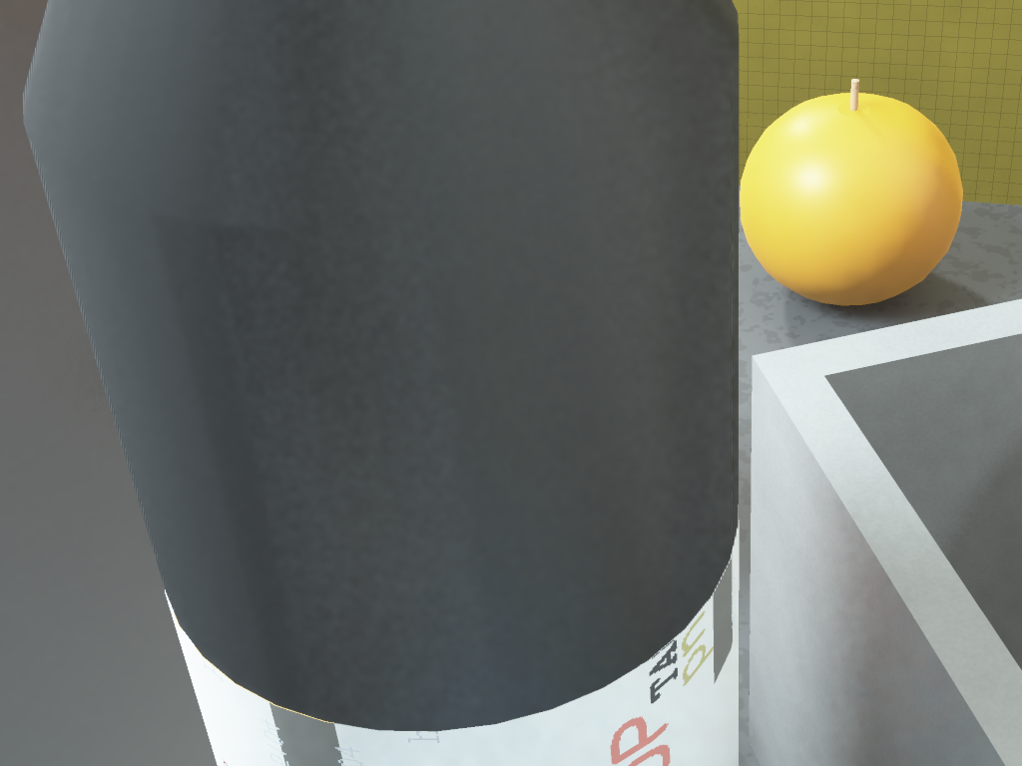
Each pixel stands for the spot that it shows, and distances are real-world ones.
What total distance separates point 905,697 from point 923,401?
2.95 inches

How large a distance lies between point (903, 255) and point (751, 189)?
5.5 centimetres

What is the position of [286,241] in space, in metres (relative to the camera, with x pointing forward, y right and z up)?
(0.163, -0.023, 0.015)

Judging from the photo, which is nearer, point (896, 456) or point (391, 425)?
point (391, 425)

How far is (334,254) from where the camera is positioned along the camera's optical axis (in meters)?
0.16

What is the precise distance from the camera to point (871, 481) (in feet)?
0.96

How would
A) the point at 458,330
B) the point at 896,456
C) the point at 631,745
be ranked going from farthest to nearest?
the point at 896,456
the point at 631,745
the point at 458,330

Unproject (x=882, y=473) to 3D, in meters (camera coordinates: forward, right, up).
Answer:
(0.293, 0.069, -0.017)

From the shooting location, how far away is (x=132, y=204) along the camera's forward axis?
16.8 centimetres

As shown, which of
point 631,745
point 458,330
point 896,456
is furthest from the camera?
point 896,456

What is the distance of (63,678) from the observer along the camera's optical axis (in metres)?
1.34

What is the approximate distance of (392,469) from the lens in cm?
18.1

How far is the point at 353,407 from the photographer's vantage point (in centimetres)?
17.6

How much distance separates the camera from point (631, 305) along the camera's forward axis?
0.588 ft

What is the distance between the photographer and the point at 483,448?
0.592 ft

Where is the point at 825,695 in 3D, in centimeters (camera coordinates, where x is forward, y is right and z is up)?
(32.3, 6.4, -6.4)

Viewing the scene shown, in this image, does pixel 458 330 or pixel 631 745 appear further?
pixel 631 745

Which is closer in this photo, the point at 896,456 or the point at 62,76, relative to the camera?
the point at 62,76

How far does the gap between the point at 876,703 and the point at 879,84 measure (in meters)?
0.64

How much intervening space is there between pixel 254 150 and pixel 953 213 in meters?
0.39

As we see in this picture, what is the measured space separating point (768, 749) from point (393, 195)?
0.25 metres

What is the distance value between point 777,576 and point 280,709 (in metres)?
0.15

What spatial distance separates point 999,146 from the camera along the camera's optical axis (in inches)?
34.51
